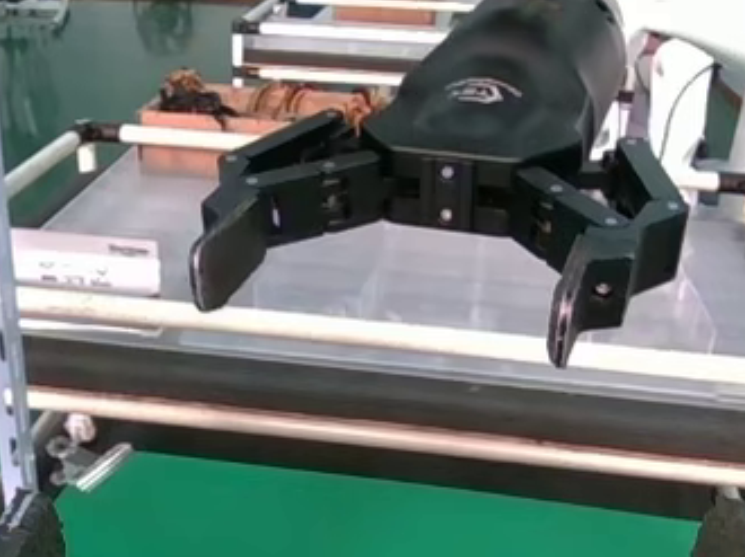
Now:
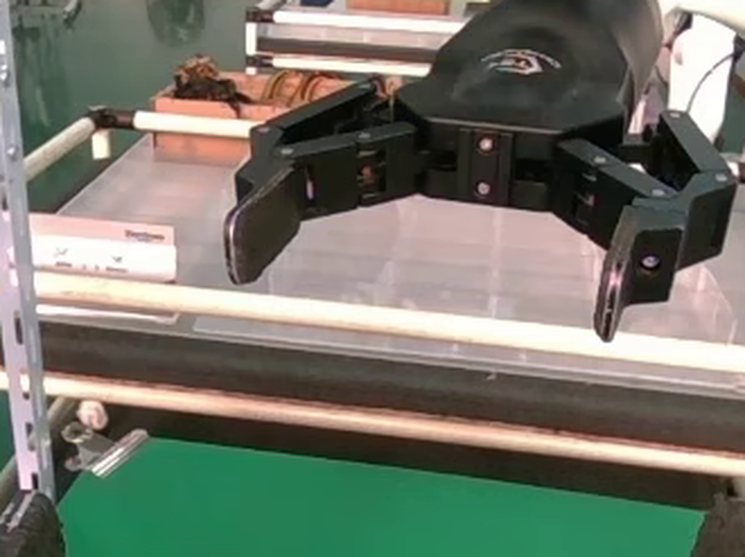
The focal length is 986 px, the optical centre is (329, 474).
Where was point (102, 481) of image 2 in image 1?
[87, 495]
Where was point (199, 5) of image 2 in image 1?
[188, 15]
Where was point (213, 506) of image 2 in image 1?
[196, 519]
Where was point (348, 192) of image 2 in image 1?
[314, 220]
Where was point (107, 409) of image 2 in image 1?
[94, 421]
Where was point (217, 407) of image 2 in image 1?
[202, 419]
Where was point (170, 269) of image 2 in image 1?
[154, 283]
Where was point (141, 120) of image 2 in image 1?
[126, 133]
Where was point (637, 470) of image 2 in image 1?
[620, 478]
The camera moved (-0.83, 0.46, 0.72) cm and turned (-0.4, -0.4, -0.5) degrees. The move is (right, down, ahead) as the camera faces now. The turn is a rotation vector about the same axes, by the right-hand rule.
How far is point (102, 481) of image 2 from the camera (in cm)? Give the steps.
In image 1: (87, 495)
Lens distortion: small
Corrected for the turn = (87, 495) rotated by (0.4, 0.4, 0.5) degrees = (94, 486)
Parallax in x = 94 - 102 = -8 px, too small to triangulate
Depth ≈ 77.6 cm
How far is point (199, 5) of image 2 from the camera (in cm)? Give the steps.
In image 1: (188, 15)
Lens distortion: small
Corrected for the turn = (188, 15) rotated by (0.4, 0.4, 0.5) degrees = (199, 6)
Parallax in y = 6 - 5 = 1 px, too small to triangulate
Depth ≈ 511.4 cm
